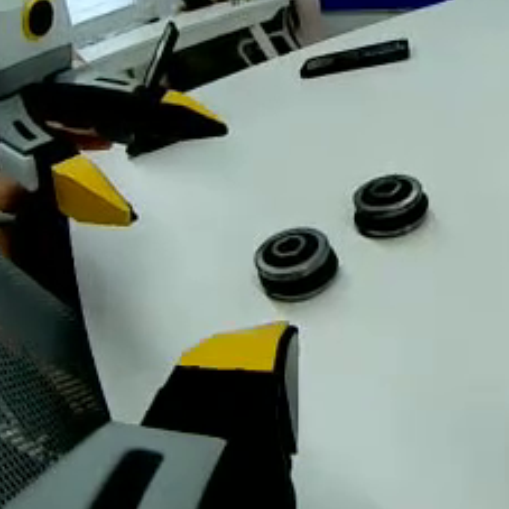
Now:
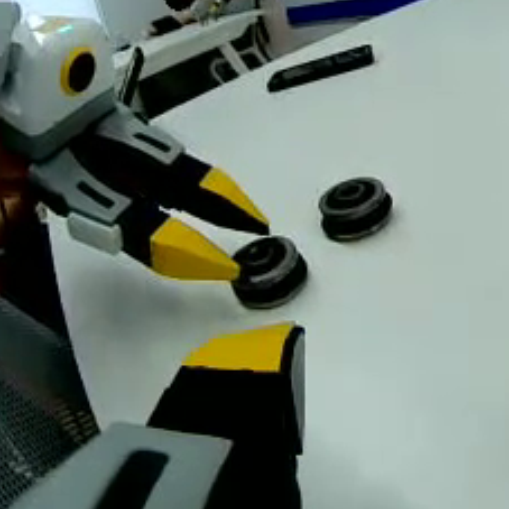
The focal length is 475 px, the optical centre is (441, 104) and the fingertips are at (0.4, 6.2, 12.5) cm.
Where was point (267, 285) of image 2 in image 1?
[295, 278]
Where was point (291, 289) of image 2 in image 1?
[320, 284]
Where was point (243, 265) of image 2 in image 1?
[270, 256]
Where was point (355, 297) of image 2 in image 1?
[382, 295]
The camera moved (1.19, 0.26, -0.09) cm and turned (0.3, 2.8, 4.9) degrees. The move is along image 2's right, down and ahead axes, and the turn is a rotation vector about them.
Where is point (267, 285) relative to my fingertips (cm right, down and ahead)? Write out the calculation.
In image 1: (295, 278)
Lens distortion: too large to triangulate
Depth by eye ~ 21.3 cm
Right of the camera ~ -8.7 cm
Down from the camera ~ 9.0 cm
From the fingertips = (right, down, depth) - fingertips = (-8.7, 9.0, 21.3) - (0.4, 6.2, 12.5) = (-9.1, 2.8, 8.8) cm
Between the fingers? no
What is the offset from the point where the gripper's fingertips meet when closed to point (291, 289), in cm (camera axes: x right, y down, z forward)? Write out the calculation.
In image 1: (320, 284)
Lens distortion: too large to triangulate
Depth by eye ~ 22.2 cm
Right of the camera ~ -7.7 cm
Down from the camera ~ 9.5 cm
From the fingertips = (right, down, depth) - fingertips = (-7.7, 9.5, 22.2) - (0.4, 6.2, 12.5) = (-8.1, 3.3, 9.7) cm
Between the fingers? no
